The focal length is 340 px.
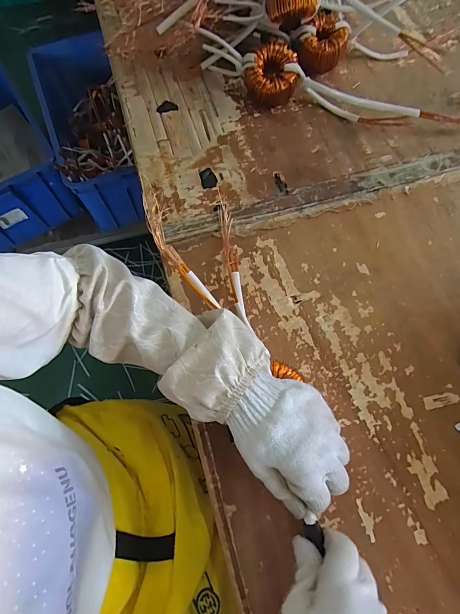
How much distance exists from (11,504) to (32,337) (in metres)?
0.133

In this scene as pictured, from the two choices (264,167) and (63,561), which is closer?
(63,561)

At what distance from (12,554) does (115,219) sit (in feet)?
3.244

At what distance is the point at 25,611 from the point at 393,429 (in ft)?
1.167

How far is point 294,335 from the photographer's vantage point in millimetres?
414

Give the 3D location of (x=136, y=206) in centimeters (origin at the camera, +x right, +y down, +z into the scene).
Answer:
(-28.2, -30.4, 102.2)

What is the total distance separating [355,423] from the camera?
0.379 meters

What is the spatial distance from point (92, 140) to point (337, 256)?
3.666ft

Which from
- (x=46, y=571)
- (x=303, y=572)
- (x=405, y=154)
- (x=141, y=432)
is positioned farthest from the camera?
(x=405, y=154)

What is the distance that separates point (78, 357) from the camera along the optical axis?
114.0cm

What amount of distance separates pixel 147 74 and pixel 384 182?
430mm

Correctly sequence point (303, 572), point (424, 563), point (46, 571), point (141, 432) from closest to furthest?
point (46, 571) < point (303, 572) < point (424, 563) < point (141, 432)

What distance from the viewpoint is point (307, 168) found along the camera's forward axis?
49.6cm

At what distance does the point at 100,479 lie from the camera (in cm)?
36.1

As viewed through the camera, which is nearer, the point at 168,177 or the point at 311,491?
the point at 311,491

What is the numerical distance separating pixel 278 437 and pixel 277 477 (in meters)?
0.045

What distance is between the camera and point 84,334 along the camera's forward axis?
1.079 feet

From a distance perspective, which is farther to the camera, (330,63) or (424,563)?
(330,63)

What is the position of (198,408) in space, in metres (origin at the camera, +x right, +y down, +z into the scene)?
(-0.029, 0.091, 0.303)

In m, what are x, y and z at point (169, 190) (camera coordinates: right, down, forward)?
(-0.086, -0.166, 0.481)

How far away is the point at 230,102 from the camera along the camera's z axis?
0.545 meters

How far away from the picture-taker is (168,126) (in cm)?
52.7

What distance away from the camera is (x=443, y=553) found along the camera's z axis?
0.337 m
